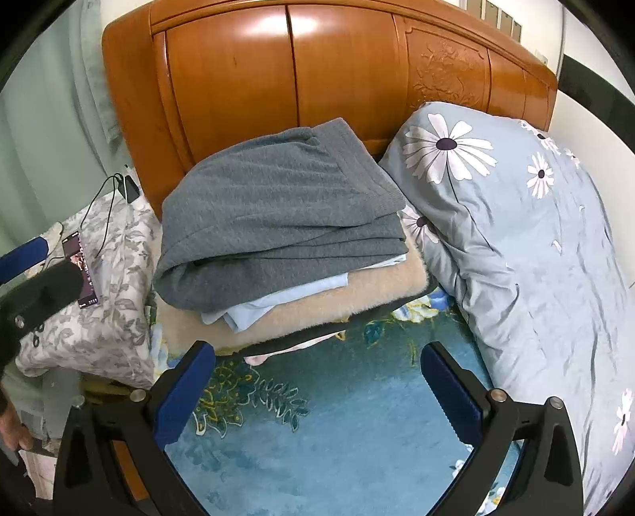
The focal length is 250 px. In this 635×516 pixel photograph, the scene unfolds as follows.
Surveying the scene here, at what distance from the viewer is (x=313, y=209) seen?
0.665 feet

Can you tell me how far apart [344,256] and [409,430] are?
0.995ft

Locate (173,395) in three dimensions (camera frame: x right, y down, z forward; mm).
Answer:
(-49, 46, 62)

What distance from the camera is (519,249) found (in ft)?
1.250

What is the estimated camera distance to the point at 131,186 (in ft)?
1.497

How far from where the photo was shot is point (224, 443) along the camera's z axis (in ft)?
0.916

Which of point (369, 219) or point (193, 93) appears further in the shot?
point (193, 93)

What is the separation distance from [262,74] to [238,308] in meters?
0.436

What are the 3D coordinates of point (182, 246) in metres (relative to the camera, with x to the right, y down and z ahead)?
(-0.104, -0.010, 0.168)

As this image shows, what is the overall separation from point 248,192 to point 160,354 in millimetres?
365

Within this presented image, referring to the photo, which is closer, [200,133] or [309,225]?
[309,225]

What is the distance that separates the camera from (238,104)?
0.404 m

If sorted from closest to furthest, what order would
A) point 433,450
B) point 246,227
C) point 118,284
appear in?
point 246,227
point 433,450
point 118,284

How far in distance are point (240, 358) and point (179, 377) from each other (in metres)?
0.333

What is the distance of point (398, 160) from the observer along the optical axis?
1.700 feet

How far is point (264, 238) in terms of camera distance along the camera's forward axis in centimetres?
19.0

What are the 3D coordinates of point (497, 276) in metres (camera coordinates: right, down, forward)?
(0.327, 0.029, 0.356)

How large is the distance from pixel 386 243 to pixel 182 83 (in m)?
0.467

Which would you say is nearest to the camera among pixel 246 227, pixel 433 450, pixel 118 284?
pixel 246 227

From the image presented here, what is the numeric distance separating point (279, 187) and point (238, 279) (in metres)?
0.088

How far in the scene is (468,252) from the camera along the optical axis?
1.287 feet

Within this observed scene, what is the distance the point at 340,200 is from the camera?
213 millimetres

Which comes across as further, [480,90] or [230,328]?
[480,90]
